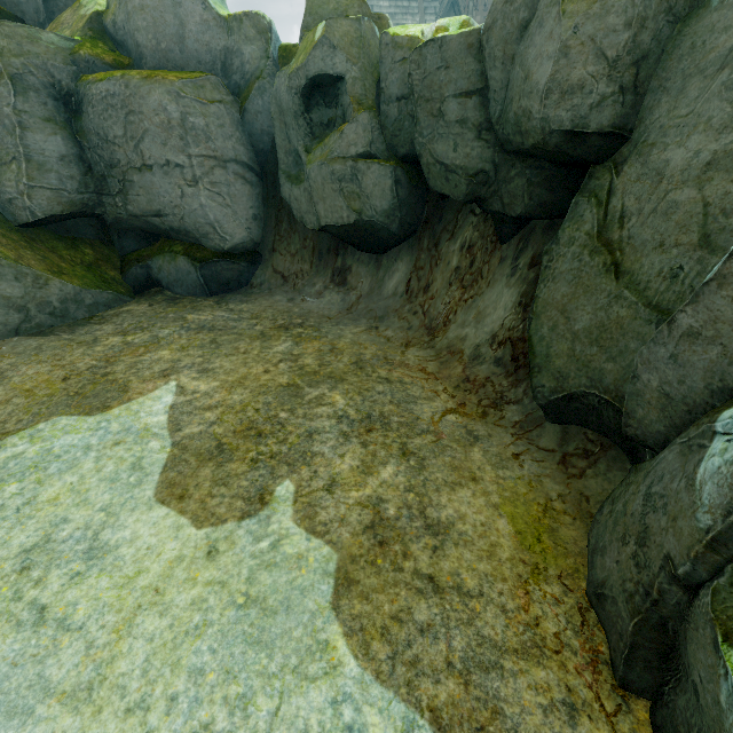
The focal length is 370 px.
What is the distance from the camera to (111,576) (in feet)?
13.8

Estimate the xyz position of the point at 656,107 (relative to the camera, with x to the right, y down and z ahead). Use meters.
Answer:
(3.76, -3.36, 4.75)

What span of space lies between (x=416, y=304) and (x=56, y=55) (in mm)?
11583

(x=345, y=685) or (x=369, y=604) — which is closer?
(x=345, y=685)

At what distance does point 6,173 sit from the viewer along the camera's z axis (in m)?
9.66

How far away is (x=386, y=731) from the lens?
3.08m

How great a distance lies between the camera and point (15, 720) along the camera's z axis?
315cm

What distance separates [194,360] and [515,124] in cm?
775

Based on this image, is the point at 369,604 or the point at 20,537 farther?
the point at 20,537

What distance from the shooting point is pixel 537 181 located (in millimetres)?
6375

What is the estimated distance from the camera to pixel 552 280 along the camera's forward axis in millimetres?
6027

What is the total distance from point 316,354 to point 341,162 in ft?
15.5

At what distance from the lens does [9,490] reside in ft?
17.3

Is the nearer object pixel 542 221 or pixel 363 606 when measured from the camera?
pixel 363 606

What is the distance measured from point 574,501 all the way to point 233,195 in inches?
465

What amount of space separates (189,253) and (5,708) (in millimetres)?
11006

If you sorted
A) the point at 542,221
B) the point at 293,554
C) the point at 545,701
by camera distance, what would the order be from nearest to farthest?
the point at 545,701
the point at 293,554
the point at 542,221

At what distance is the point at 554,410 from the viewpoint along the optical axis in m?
5.82

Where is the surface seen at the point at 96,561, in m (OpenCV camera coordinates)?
(-3.21, 2.32, 4.36)

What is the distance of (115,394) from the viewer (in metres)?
7.29

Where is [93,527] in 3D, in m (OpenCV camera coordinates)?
(-3.54, 2.09, 4.75)

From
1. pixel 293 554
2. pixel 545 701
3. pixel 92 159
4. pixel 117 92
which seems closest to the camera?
pixel 545 701

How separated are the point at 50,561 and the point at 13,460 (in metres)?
2.43
